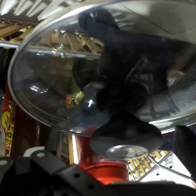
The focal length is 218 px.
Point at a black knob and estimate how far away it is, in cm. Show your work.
Pixel: (126, 133)
Opposite edges: (100, 127), (151, 152)
Size in the image = √((151 - 100)² + (152 - 127)²) = 57 px
Real size ≈ 4.0 cm
Depth = focal length × real size / size in the image = 218 × 4.0 / 57 = 15.3 cm
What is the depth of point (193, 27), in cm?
13.6
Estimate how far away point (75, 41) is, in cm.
15.2
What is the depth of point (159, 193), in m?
0.089
